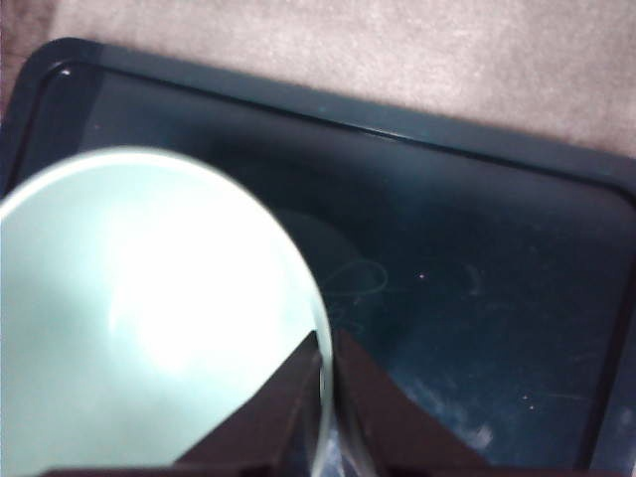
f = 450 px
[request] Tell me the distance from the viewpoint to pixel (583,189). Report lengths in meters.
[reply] 0.148
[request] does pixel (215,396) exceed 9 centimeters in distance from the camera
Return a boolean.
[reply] True
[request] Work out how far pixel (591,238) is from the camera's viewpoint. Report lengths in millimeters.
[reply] 146
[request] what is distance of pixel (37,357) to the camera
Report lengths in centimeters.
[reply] 14.5
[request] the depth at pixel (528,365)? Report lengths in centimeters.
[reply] 14.7
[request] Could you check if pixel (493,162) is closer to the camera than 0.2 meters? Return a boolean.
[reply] True
